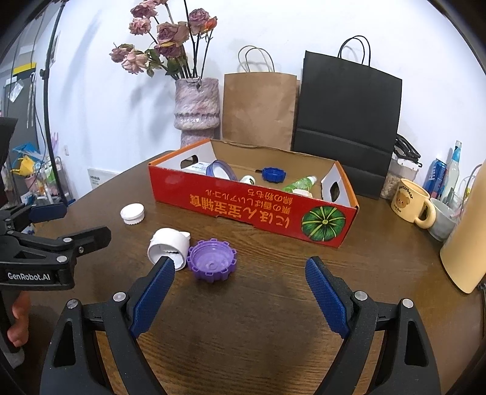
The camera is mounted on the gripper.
Set the gripper width for the purple ridged lid: how wide is it? Round it.
5 centimetres.
For the log: distance between the green bottle @ 306,183 and the purple ridged lid @ 211,259? Round it.
25 centimetres.
Is the green bottle or the white cap @ 132,214 the nearer one?
The white cap.
The black bag or the purple ridged lid: which one is nearer the camera?
The purple ridged lid.
